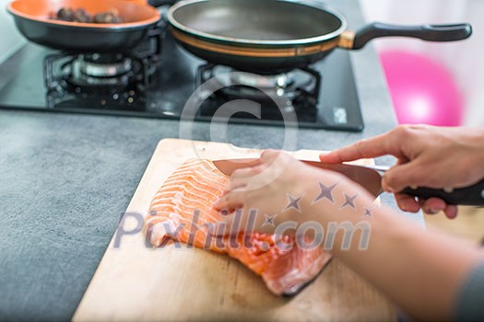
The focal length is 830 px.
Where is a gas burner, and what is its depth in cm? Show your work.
Pixel: (264, 92)
Edges: (196, 86), (318, 97)
Size in the image = √((318 − 196)² + (97 − 86)²) = 122 px
Real size ≈ 19.8 cm
Depth = focal length × real size ÷ size in the image = 830 × 19.8 ÷ 122 = 134.7 cm
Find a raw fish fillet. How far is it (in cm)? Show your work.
Pixel: (201, 212)
Edges: (159, 190), (310, 281)
Size in the image = √((310 − 159)² + (281 − 190)²) = 176 px
Real size ≈ 21.1 cm
Depth = focal length × real size ÷ size in the image = 830 × 21.1 ÷ 176 = 99.5 cm
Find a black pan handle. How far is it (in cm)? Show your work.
Pixel: (413, 32)
Edges: (355, 35), (471, 30)
Size in the image = √((471 − 355)² + (35 − 30)²) = 116 px
Real size ≈ 18.1 cm
Depth = focal length × real size ÷ size in the image = 830 × 18.1 ÷ 116 = 129.5 cm
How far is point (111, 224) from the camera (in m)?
1.023
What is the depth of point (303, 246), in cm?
97.9
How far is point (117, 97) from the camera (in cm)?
131.8
